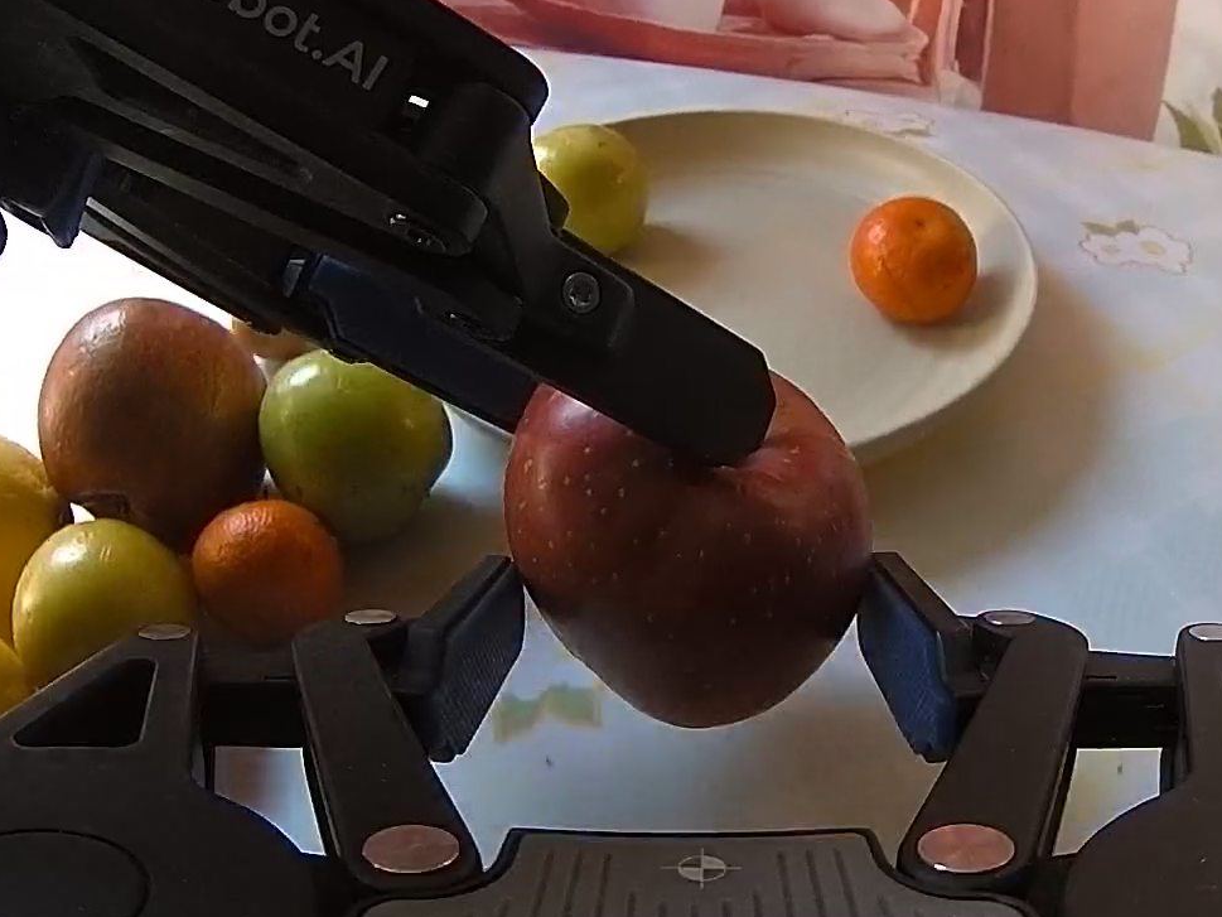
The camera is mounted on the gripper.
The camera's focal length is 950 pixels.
nearest pick (the cream plate, the dark red apple at <691, 569>) - the dark red apple
width of the small orange - 3.9 centimetres
point-to-point distance the cream plate at <988, 304>–the small orange at <914, 260> - 2.7 centimetres
3D distance between the dark red apple at <691, 569> and the reddish apple at <149, 418> - 14.8 centimetres
